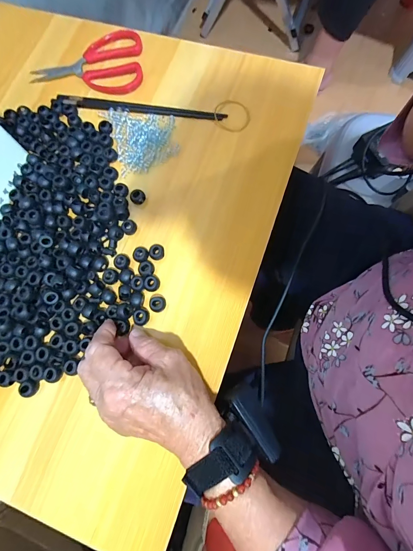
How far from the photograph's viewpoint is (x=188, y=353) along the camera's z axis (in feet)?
0.991

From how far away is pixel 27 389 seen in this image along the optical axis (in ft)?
0.953

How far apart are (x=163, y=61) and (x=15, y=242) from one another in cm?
32.6

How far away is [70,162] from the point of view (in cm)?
36.0

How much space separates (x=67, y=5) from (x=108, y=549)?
112.6 centimetres

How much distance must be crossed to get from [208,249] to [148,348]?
0.419 ft

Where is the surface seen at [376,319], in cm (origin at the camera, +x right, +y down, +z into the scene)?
(15.9, 4.1, 26.6)

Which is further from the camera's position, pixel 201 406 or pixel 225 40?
pixel 225 40

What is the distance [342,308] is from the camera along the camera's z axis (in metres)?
0.329

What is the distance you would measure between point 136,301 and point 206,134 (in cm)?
23.3

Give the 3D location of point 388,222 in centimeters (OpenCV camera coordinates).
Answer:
(25.1, -7.4, 39.2)

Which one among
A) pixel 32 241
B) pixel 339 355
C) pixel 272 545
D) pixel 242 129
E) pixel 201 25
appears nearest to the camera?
pixel 272 545

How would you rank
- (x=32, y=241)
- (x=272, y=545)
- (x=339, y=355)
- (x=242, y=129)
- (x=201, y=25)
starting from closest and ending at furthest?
(x=272, y=545) → (x=339, y=355) → (x=32, y=241) → (x=242, y=129) → (x=201, y=25)

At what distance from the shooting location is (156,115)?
377 mm

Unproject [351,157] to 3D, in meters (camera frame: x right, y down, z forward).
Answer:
(0.288, -0.233, 0.564)

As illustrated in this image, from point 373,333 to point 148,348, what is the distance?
210mm

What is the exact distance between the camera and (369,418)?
237mm

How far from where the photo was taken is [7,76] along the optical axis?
1.464 feet

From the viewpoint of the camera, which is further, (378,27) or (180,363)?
(378,27)

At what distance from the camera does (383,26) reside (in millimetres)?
1191

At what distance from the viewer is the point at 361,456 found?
0.796ft

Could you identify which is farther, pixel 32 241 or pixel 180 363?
pixel 32 241

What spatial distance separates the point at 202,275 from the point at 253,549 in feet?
0.764
